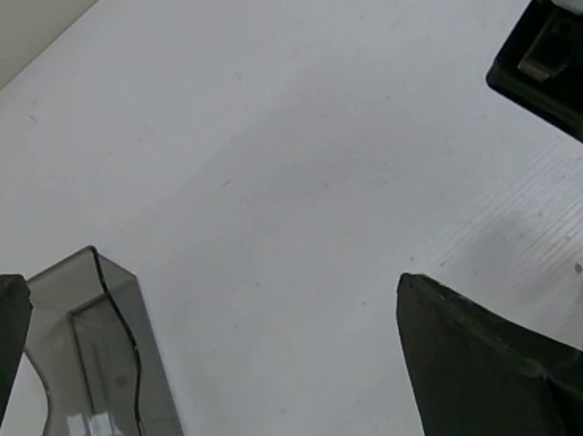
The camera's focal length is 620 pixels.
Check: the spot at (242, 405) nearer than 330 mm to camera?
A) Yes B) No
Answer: B
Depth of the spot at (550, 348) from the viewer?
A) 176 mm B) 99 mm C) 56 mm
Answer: B
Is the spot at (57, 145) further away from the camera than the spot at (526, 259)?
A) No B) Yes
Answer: B
